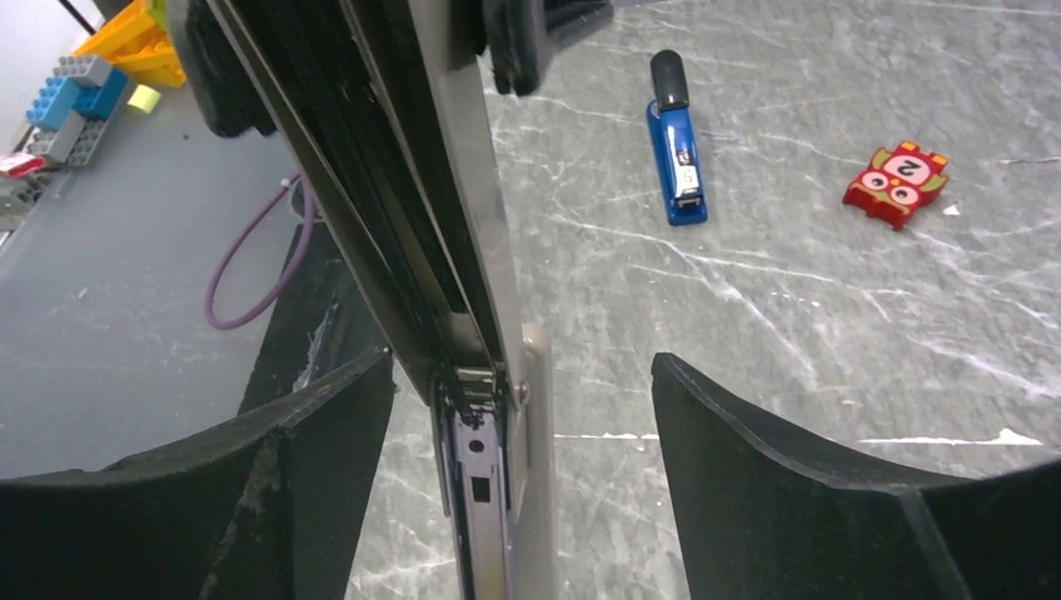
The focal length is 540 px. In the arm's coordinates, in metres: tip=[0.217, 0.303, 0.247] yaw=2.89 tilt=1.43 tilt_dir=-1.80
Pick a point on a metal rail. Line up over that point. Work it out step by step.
Metal rail: at (438, 224)
Going straight down, the gripper lands at: (519, 365)
Error right in the image: about 0.003 m
Error up in the image: about -0.007 m, ignoring height (the point only appears above the landing spot because of the viewpoint)
Image right, in the arm's axes = (cos(yaw), sin(yaw)) = (cos(2.89), sin(2.89)) = (-0.969, 0.249)
Image up, in the arm's axes = (-sin(yaw), cos(yaw)) = (-0.249, -0.969)
Move = error right * image right + error up * image up = 0.003 * (-0.969, 0.249) + (-0.007) * (-0.249, -0.969) = (-0.001, 0.008) m
Target = tip + move = (0.217, 0.303) + (-0.001, 0.008) = (0.216, 0.311) m
Length of the move = sqrt((-0.001)^2 + 0.008^2) = 0.008 m
Lined up already (within 0.02 m)? 0.008 < 0.02, so yes
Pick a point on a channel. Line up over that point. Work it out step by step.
Channel: at (482, 500)
Going straight down, the gripper lands at: (519, 365)
Error right in the image: about -0.006 m
Error up in the image: about -0.037 m
Image right, in the arm's axes = (cos(yaw), sin(yaw)) = (cos(2.89), sin(2.89)) = (-0.969, 0.249)
Image up, in the arm's axes = (-sin(yaw), cos(yaw)) = (-0.249, -0.969)
Move = error right * image right + error up * image up = -0.006 * (-0.969, 0.249) + (-0.037) * (-0.249, -0.969) = (0.015, 0.034) m
Target = tip + move = (0.217, 0.303) + (0.015, 0.034) = (0.232, 0.337) m
Length of the move = sqrt(0.015^2 + 0.034^2) = 0.037 m
Lined up already (within 0.02 m)? 0.037 >= 0.02, so no
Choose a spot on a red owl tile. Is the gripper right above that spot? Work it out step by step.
Red owl tile: at (895, 184)
Going straight down, the gripper lands at: (519, 365)
Error right in the image: about 0.245 m
Error up in the image: about 0.231 m
Image right, in the arm's axes = (cos(yaw), sin(yaw)) = (cos(2.89), sin(2.89)) = (-0.969, 0.249)
Image up, in the arm's axes = (-sin(yaw), cos(yaw)) = (-0.249, -0.969)
Move = error right * image right + error up * image up = 0.245 * (-0.969, 0.249) + 0.231 * (-0.249, -0.969) = (-0.295, -0.163) m
Target = tip + move = (0.217, 0.303) + (-0.295, -0.163) = (-0.078, 0.140) m
Length of the move = sqrt((-0.295)^2 + (-0.163)^2) = 0.337 m
Lined up (within 0.02 m)? 0.337 >= 0.02, so no
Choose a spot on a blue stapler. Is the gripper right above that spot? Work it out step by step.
Blue stapler: at (676, 158)
Going straight down, the gripper lands at: (519, 365)
Error right in the image: about 0.085 m
Error up in the image: about 0.274 m
Image right, in the arm's axes = (cos(yaw), sin(yaw)) = (cos(2.89), sin(2.89)) = (-0.969, 0.249)
Image up, in the arm's axes = (-sin(yaw), cos(yaw)) = (-0.249, -0.969)
Move = error right * image right + error up * image up = 0.085 * (-0.969, 0.249) + 0.274 * (-0.249, -0.969) = (-0.151, -0.244) m
Target = tip + move = (0.217, 0.303) + (-0.151, -0.244) = (0.066, 0.059) m
Length of the move = sqrt((-0.151)^2 + (-0.244)^2) = 0.287 m
Lined up (within 0.02 m)? 0.287 >= 0.02, so no
